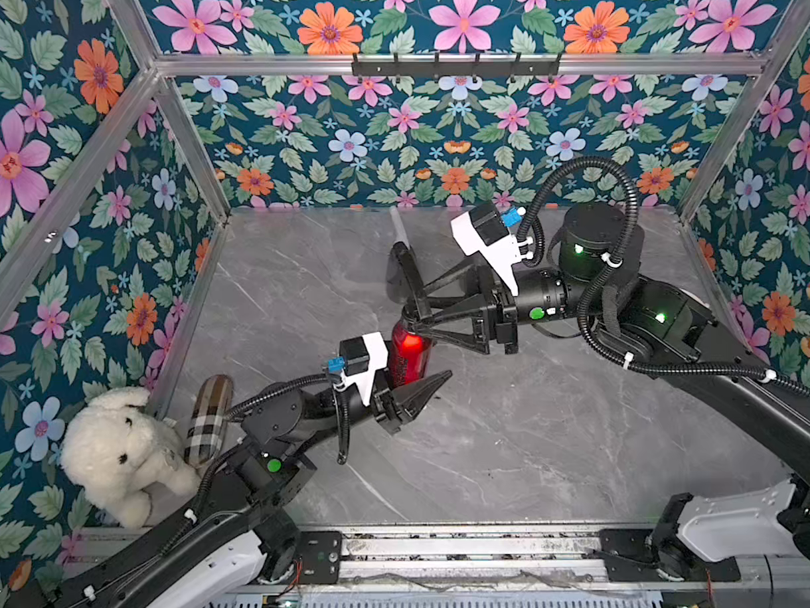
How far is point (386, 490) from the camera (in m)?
0.83
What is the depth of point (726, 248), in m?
1.12
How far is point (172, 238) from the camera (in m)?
1.07
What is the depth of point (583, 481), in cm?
82.7
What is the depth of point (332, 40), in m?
0.93
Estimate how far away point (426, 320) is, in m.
0.49
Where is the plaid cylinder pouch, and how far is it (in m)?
(206, 429), 0.848 m
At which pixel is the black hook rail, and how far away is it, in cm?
(518, 69), 93.9 cm
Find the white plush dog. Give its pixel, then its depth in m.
(116, 452), 0.678 m
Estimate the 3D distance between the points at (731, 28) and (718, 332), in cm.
73.6
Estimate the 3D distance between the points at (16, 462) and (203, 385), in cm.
28.9
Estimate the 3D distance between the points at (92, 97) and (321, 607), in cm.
88.9
